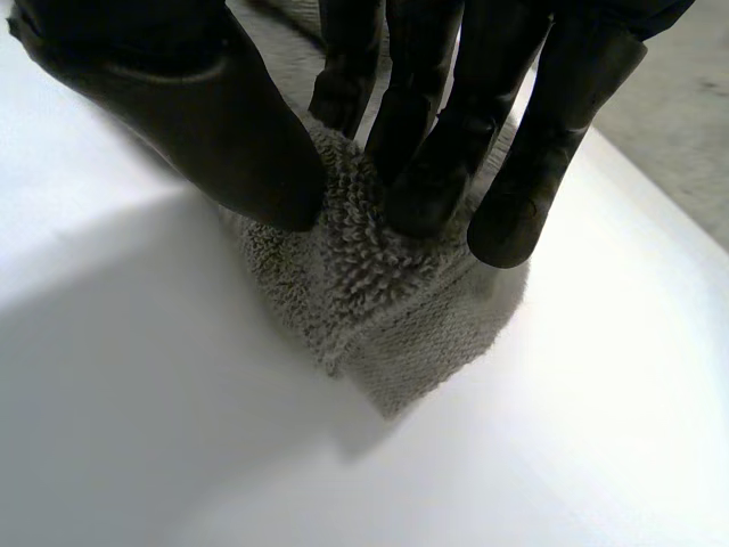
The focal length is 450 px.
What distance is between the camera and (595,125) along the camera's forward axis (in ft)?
1.877

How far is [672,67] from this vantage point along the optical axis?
0.511 meters

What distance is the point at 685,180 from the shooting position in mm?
547

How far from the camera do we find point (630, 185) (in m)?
0.525

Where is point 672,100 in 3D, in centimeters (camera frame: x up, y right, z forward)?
(19.9, 36.8, 52.3)

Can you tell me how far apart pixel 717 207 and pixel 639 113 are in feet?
0.488

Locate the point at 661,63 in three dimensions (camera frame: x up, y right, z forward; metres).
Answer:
(0.239, 0.348, 0.515)

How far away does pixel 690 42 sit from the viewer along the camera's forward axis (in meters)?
0.494

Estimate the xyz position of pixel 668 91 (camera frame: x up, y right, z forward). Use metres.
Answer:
(0.209, 0.361, 0.522)

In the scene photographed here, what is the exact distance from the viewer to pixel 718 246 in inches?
21.54

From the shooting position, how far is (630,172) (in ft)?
1.787

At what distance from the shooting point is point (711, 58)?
491 millimetres

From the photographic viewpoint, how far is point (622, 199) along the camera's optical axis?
0.488 m
